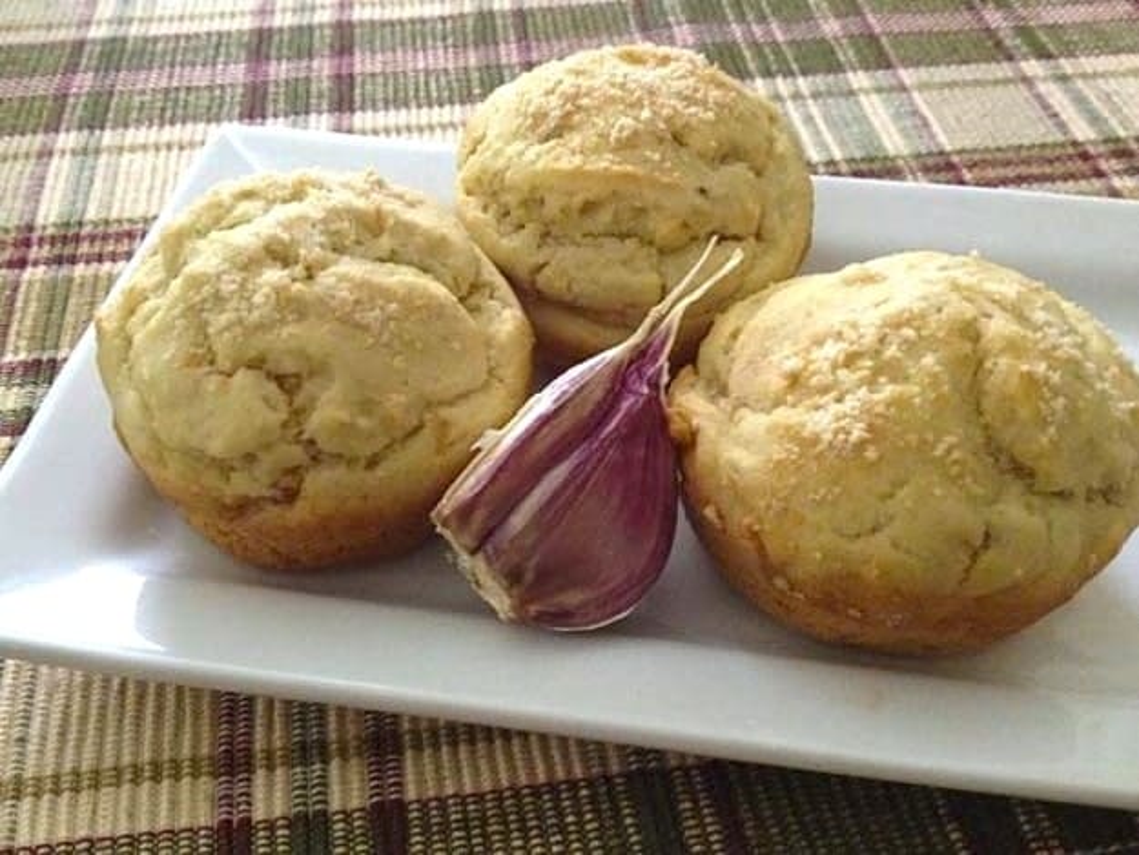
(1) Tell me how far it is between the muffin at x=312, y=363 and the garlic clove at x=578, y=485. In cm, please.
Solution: 4.2
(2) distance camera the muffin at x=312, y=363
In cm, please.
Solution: 29.4
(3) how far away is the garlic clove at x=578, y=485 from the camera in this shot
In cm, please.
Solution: 28.8
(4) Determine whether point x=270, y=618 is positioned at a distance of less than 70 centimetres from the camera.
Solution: yes
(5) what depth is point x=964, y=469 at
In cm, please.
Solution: 28.1
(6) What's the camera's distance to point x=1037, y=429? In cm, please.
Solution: 28.3
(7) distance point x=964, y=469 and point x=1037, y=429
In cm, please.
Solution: 1.2
